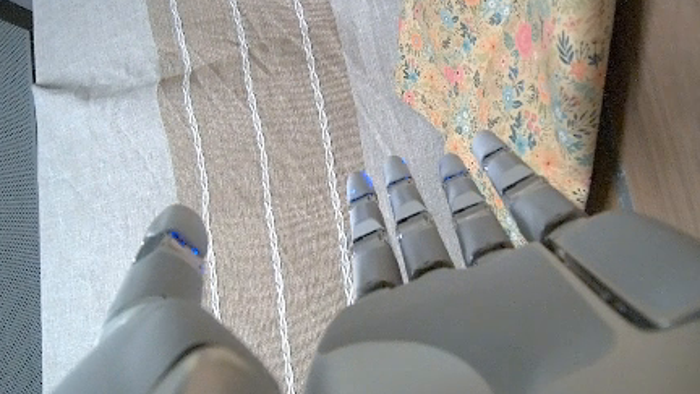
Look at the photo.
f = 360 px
Depth-wise, of the spot at pixel (674, 112) and the spot at pixel (42, 112), the nearer is the spot at pixel (674, 112).
The Euclidean distance from the spot at pixel (273, 49) to the spot at pixel (42, 112) measures 448 mm.
The depth of the spot at pixel (151, 124) is 642 mm.
The distance between the camera and the spot at pixel (273, 49) comes out to 602 mm.
Looking through the camera, the spot at pixel (331, 0) is about 581 mm away.
The z-distance from the camera to the spot at pixel (606, 2) is 151 mm.
The image puts the spot at pixel (665, 195) at a depth of 174 mm.
